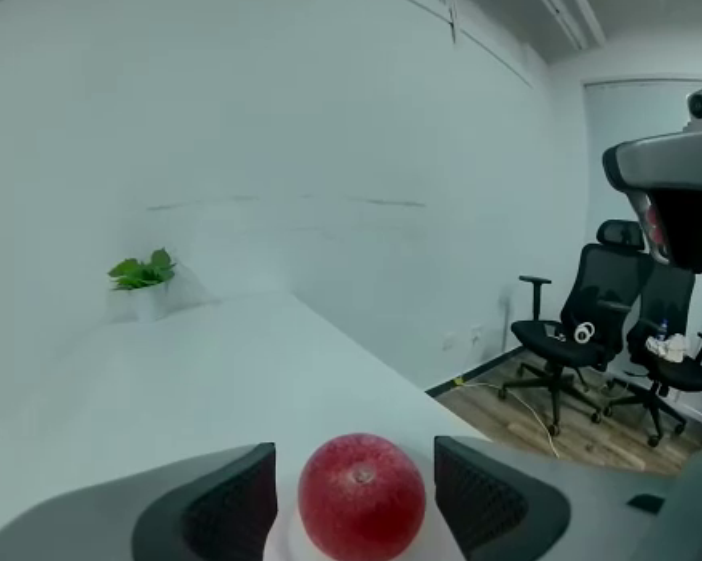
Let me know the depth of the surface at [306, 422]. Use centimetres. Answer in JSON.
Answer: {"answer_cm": 22.1}
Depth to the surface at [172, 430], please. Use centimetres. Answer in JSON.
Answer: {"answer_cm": 18.9}
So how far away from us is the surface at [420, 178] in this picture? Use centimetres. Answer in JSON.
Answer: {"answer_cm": 100.2}
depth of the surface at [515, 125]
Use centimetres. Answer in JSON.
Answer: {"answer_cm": 129.8}
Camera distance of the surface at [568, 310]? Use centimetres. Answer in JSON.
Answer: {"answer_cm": 127.4}
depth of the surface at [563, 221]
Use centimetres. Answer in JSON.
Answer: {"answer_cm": 184.6}
